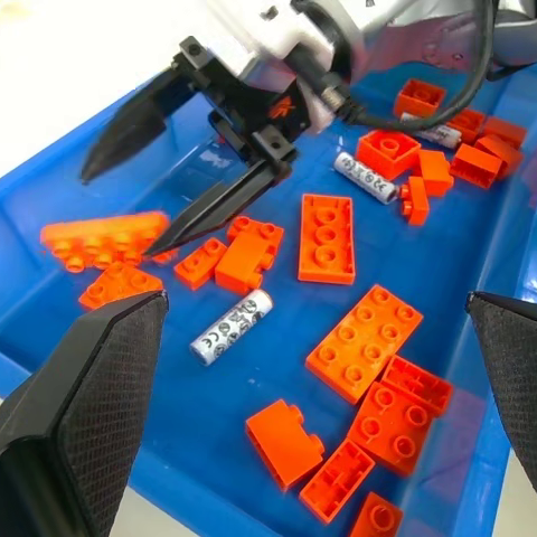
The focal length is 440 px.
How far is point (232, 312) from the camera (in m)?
0.22
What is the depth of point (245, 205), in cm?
21.8
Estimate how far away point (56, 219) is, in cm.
22.0
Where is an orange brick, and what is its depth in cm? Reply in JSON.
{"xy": [354, 352], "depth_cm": 20.4}
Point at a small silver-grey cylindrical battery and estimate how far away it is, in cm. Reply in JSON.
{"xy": [235, 323], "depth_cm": 21.2}
